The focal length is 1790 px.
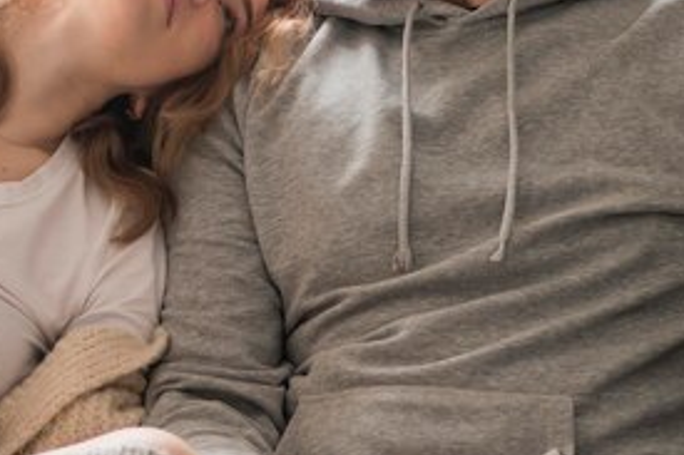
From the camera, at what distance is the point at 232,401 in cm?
160

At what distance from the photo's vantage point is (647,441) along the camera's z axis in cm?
152

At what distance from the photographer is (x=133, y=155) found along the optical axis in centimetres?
173

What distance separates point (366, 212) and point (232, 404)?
0.69 ft

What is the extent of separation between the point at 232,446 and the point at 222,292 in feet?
0.59

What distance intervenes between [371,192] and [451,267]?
0.10 m

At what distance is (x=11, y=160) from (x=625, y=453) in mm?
623

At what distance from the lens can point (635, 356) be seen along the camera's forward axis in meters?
1.54

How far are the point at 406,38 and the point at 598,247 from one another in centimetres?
27

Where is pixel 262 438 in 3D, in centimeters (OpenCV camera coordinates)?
(-7, 19, 158)

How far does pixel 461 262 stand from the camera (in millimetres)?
1590

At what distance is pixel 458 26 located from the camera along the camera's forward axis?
1689mm

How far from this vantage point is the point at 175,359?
63.6 inches

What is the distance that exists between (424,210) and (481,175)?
0.06m

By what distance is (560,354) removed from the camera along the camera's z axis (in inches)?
61.1

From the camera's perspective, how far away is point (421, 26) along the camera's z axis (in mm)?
1709

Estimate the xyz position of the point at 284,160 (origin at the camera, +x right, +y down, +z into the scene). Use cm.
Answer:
(-5, -6, 167)

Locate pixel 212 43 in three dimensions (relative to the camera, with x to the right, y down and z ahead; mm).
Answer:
(-121, -172, 1673)
